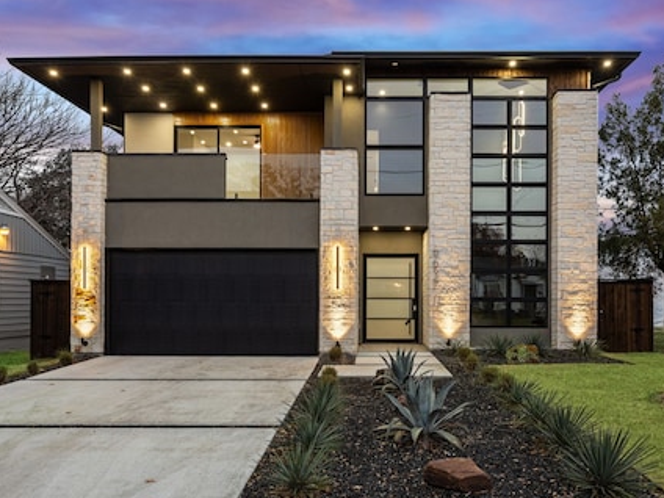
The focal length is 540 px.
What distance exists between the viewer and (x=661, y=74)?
13442 millimetres

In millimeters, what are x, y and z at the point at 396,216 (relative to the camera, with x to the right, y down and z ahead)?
(1659, -813, 13628)

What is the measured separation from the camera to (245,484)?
4776 millimetres

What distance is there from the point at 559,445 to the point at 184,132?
12905mm

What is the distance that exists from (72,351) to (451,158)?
9866 mm

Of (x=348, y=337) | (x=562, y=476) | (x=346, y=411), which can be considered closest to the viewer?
(x=562, y=476)

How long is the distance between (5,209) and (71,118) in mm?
11490

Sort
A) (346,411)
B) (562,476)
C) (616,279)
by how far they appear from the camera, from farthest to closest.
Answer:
(616,279) > (346,411) > (562,476)

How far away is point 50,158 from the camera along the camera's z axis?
28.4 meters

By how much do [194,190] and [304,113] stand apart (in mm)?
4053

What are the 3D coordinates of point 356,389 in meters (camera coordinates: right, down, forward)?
(0.40, 2.21, 8.68)

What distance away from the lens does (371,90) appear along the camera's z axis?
45.3 feet

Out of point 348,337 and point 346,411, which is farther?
point 348,337

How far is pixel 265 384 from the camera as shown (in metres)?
9.29

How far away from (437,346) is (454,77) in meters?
6.78

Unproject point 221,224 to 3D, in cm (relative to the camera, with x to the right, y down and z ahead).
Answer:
(-252, -57, 1282)

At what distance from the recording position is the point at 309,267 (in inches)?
504

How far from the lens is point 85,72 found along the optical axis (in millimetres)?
12486

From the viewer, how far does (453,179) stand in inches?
520

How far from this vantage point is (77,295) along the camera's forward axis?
1280 centimetres

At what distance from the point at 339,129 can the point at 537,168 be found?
17.1ft

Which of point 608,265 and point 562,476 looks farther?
point 608,265
